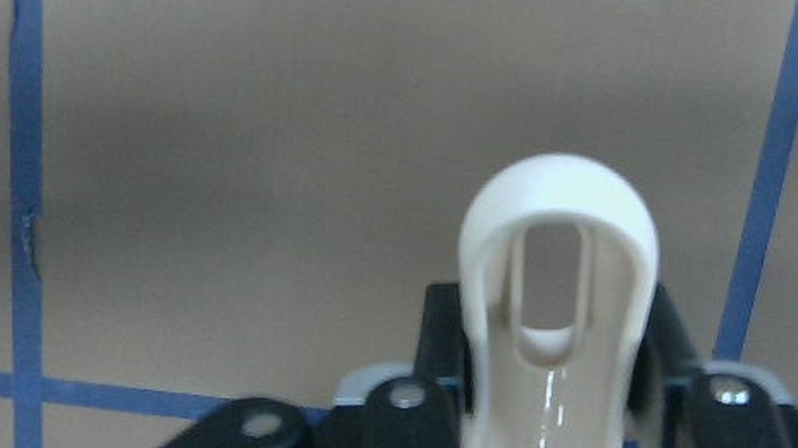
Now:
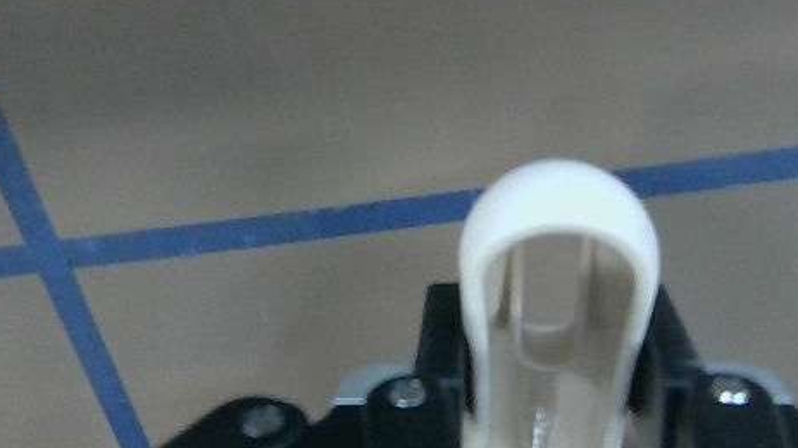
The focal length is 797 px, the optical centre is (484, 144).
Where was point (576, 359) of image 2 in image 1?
moved
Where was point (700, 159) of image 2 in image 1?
hidden
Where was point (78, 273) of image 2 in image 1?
[45, 406]
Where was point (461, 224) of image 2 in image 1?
hidden
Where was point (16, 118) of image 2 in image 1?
[50, 279]
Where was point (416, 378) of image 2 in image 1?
on the gripper
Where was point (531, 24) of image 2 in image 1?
hidden
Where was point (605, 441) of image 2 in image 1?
moved
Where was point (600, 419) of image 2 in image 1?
moved
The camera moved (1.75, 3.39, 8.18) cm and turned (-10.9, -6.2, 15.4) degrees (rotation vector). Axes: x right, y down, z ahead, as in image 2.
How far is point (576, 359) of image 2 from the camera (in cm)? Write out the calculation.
Match in image 1: it moved, so can't triangulate
Depth by eye: about 15.7 cm
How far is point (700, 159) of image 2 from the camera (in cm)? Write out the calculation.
Match in image 1: hidden, so can't triangulate
Depth by eye: about 22.2 cm
